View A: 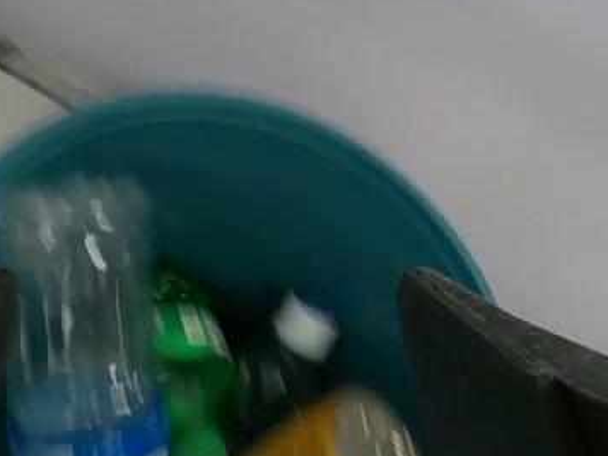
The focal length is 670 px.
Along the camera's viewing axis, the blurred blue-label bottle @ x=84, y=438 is 252 mm out.
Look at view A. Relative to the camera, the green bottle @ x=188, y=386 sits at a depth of 345 mm.
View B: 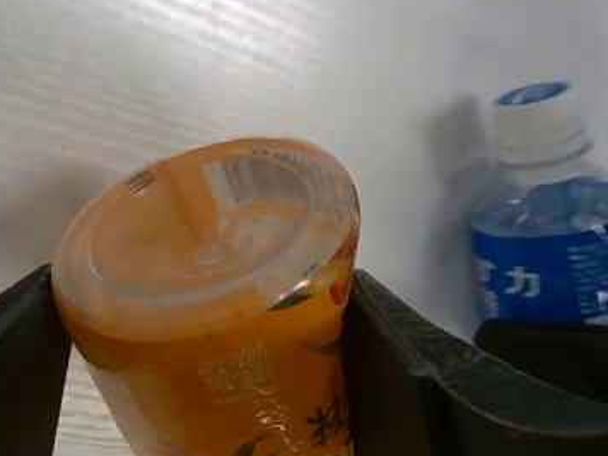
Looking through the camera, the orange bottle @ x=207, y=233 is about 130 mm away.
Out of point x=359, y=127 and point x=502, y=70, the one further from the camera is point x=502, y=70.
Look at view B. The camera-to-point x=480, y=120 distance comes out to 272 mm.
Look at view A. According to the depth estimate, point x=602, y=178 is 511 mm from the camera.
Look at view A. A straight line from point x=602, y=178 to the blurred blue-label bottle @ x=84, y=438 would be 414 mm long.
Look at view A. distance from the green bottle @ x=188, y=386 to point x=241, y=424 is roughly 42 mm
